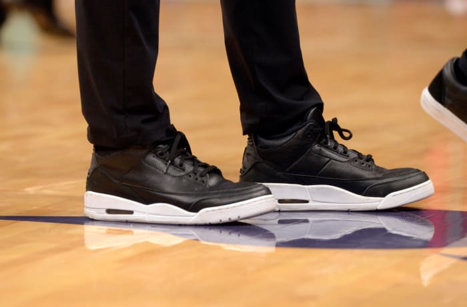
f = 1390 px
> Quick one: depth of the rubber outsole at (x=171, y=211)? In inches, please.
I'd estimate 84.9 inches.
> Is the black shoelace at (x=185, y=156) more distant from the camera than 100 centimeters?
yep
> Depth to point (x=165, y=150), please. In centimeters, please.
Close to 218.0 centimeters.
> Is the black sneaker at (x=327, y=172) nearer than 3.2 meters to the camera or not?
yep
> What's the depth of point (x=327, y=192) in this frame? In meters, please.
The depth is 2.252 meters.
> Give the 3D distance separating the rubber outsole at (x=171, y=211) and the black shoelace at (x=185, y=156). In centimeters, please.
Best guess: 9.5 centimeters.
